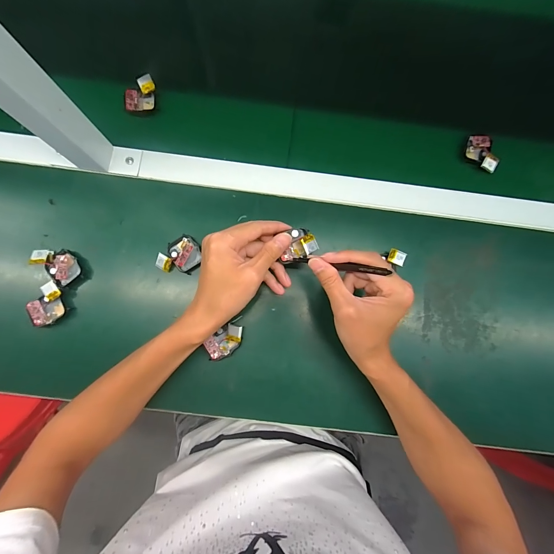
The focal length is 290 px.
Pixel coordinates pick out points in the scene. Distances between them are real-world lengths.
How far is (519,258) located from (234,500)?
0.474 m

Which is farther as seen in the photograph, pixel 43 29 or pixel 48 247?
pixel 43 29

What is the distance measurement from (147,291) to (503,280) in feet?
1.591

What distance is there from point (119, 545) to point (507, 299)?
1.701ft

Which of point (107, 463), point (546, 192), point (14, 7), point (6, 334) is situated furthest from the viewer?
point (107, 463)

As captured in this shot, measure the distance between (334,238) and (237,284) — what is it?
0.180 metres

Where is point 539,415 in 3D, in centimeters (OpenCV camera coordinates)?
(34.7, 18.4, 38.5)

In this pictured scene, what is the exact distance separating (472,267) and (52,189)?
0.584 meters

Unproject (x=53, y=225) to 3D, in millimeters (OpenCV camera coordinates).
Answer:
(-301, -69, 391)

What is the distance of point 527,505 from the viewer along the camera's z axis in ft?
3.912

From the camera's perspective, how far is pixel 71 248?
388mm

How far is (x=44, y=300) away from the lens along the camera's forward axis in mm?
365

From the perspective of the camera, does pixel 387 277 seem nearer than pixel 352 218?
Yes

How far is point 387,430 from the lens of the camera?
0.361 m

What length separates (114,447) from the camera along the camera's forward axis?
0.986 metres

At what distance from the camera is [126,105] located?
40.6 cm

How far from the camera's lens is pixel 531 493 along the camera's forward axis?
1195mm

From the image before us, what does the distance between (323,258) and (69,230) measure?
34.4 cm

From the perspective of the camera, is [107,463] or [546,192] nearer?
[546,192]

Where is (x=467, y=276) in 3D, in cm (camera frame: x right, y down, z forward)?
(26.0, -0.1, 39.7)

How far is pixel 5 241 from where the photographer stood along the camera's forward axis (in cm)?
38.2

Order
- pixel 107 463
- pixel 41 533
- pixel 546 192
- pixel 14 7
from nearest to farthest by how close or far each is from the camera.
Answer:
pixel 41 533, pixel 546 192, pixel 14 7, pixel 107 463

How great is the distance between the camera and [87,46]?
0.566 metres
